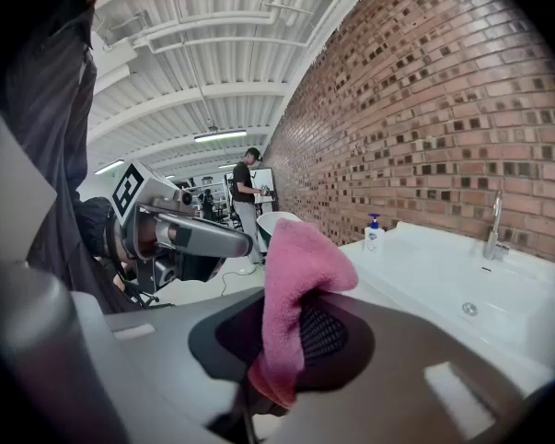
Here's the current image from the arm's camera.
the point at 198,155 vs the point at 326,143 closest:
The point at 326,143.
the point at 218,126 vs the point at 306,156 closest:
The point at 306,156.
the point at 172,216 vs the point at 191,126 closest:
The point at 172,216.
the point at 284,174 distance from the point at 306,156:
1.09 m.
